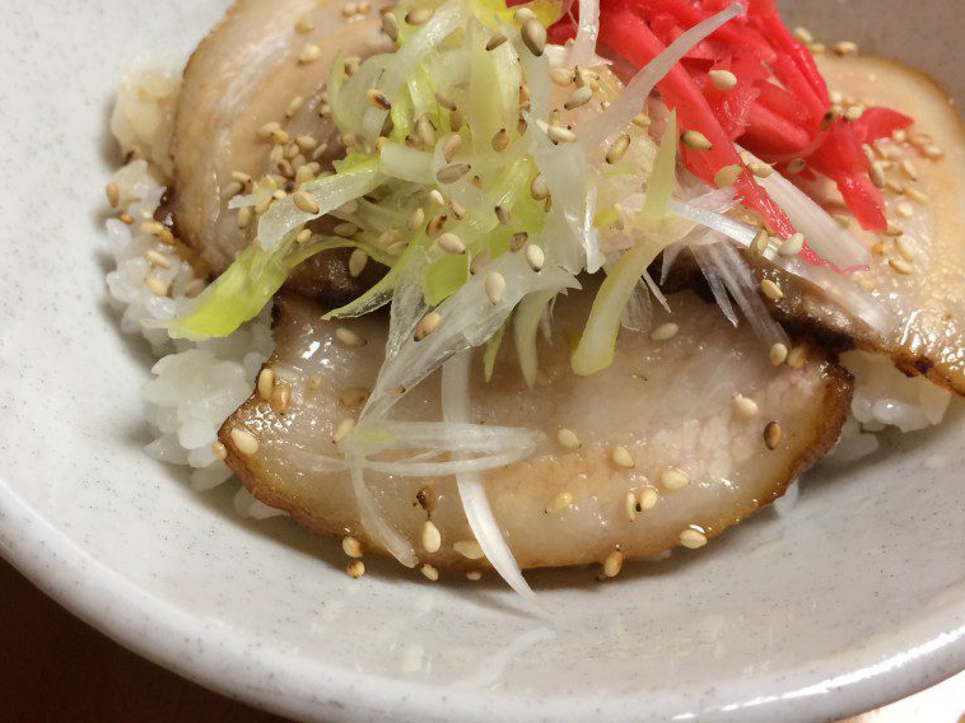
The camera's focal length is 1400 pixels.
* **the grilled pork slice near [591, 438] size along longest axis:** 7.8 cm.
